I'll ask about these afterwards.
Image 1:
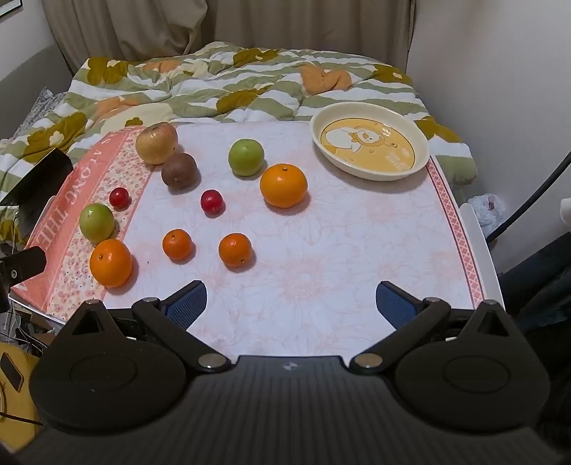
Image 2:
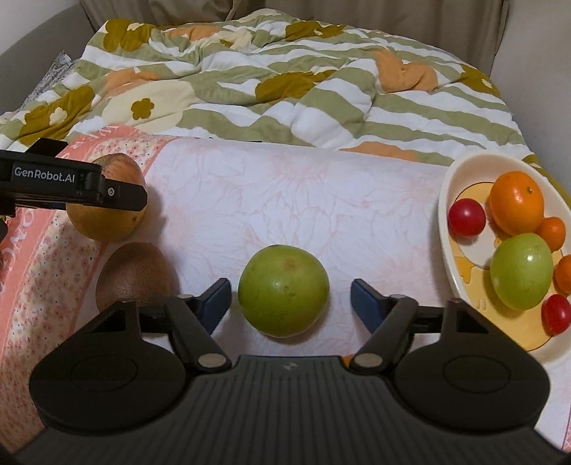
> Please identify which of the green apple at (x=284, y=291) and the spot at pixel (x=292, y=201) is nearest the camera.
green apple at (x=284, y=291)
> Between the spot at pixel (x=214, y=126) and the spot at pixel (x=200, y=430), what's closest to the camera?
spot at pixel (x=200, y=430)
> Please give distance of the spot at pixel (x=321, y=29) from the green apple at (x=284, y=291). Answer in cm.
109.2
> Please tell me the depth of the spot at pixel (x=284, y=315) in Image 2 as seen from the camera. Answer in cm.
13.0
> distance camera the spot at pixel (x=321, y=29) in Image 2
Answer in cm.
86.4
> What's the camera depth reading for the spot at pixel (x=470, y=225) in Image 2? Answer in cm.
16.4
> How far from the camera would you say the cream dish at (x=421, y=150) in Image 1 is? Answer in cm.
39.6
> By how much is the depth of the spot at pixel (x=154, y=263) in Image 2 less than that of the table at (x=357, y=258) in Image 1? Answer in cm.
15.0
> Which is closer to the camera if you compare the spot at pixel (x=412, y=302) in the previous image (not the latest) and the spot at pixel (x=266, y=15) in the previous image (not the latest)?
spot at pixel (x=412, y=302) in the previous image (not the latest)
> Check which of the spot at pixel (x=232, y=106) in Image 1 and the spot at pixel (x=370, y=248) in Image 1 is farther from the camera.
spot at pixel (x=232, y=106) in Image 1
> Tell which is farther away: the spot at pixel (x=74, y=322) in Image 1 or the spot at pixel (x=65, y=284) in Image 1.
spot at pixel (x=65, y=284) in Image 1
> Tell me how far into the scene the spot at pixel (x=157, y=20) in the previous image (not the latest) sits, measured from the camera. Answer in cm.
100.7
